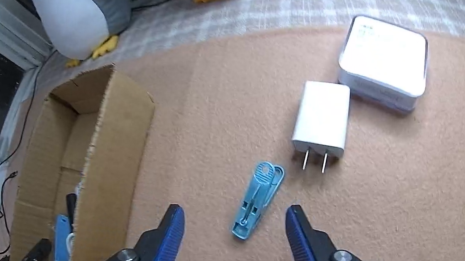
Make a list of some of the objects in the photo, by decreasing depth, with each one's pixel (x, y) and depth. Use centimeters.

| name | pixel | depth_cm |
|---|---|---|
| white power adapter | [320, 128] | 14.5 |
| blue plastic clothespin | [267, 177] | 14.3 |
| white plastic box | [385, 63] | 13.9 |

